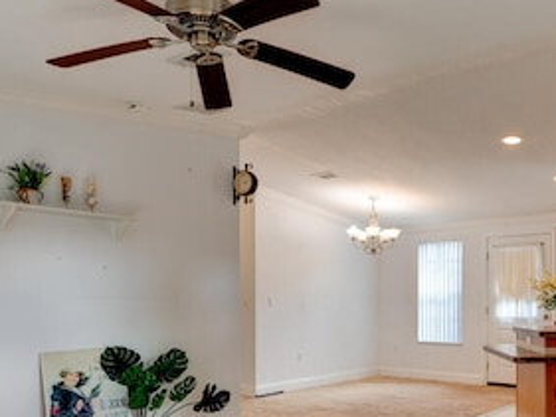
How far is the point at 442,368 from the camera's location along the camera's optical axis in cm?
807

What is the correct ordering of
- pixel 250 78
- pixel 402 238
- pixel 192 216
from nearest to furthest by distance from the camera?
1. pixel 250 78
2. pixel 192 216
3. pixel 402 238

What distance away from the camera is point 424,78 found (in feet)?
13.3

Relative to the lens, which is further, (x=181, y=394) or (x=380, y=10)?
(x=181, y=394)

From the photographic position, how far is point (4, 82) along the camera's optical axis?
13.9ft

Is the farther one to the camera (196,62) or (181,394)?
(181,394)

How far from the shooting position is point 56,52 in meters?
3.79

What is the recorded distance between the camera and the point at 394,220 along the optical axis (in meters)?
8.65

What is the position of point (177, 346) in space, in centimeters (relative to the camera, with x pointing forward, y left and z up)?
(487, 80, -117)

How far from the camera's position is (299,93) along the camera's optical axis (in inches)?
177

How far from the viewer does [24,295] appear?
4.31 metres

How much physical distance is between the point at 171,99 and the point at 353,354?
5.36 m

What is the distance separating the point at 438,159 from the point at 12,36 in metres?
3.80

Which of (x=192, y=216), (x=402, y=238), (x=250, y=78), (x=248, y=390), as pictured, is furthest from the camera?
(x=402, y=238)

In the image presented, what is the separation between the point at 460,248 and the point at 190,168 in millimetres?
4633

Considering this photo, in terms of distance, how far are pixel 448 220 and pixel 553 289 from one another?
356 cm

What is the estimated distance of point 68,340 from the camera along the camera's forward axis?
14.6 feet

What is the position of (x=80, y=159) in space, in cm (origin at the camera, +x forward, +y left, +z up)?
(470, 140, 32)

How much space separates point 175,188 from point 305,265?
11.2 feet

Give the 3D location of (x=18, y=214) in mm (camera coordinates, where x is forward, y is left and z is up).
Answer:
(4364, 1706, -83)

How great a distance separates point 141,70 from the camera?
4100 mm

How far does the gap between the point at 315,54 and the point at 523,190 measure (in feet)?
12.9
